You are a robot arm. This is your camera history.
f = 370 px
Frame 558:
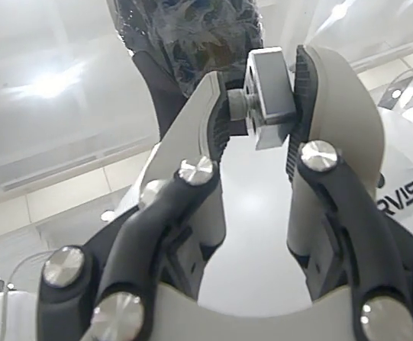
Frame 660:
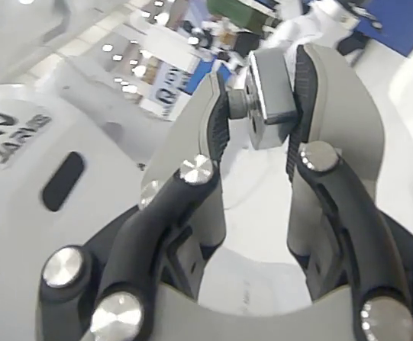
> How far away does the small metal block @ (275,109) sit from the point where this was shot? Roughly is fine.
around 11cm
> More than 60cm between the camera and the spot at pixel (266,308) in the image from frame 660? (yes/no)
no
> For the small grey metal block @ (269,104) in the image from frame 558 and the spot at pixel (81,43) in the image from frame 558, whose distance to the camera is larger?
the spot at pixel (81,43) in the image from frame 558
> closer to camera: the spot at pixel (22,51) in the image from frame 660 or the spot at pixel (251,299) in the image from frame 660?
the spot at pixel (251,299) in the image from frame 660
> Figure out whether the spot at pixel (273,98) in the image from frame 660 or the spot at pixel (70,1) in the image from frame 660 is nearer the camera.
the spot at pixel (273,98) in the image from frame 660
